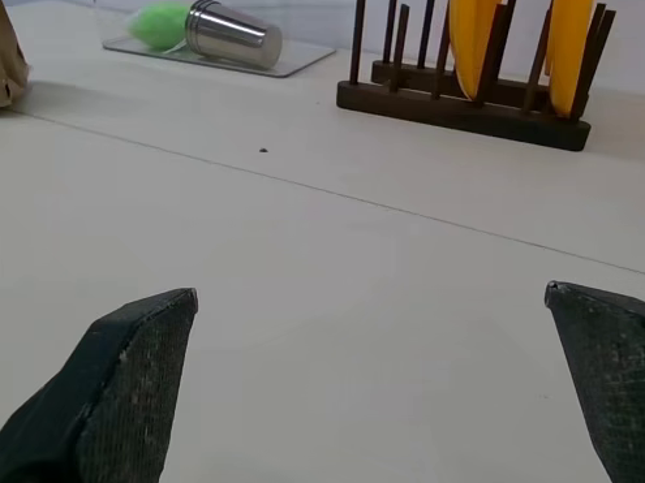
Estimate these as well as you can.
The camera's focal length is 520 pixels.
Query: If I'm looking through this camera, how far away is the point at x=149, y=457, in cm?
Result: Around 7.7 cm.
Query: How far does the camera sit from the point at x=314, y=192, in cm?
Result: Around 30.9 cm.
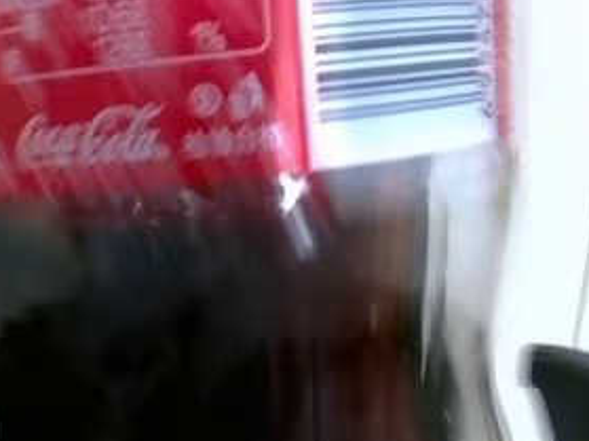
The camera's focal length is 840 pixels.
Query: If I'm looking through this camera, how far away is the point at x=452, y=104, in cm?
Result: Around 8.1 cm.
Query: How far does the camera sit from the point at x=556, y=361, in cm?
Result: Around 9.9 cm.
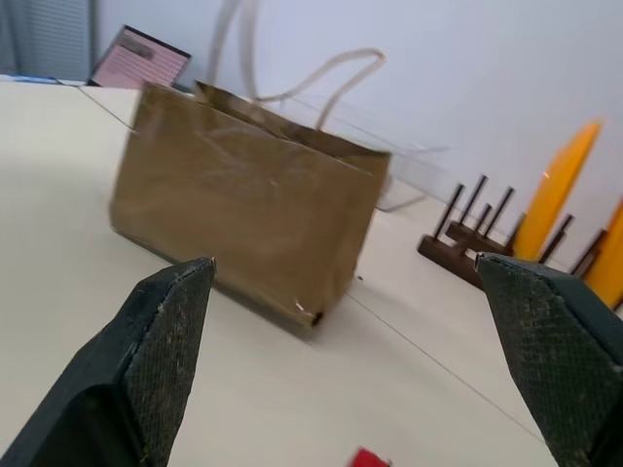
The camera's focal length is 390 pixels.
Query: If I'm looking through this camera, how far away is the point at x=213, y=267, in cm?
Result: Around 10.3 cm.
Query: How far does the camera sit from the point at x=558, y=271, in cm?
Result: Around 8.0 cm.
